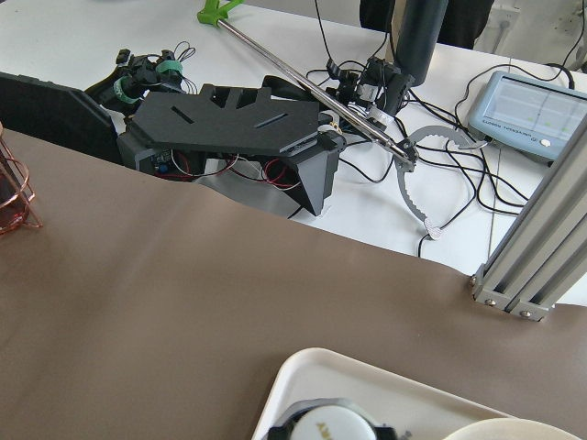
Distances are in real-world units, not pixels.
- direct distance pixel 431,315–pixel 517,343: 0.079 meters
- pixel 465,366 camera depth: 0.376 meters
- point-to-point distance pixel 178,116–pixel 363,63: 0.495 meters
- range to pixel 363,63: 0.901 meters
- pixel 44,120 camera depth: 0.604 meters
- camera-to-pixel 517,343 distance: 0.391 meters
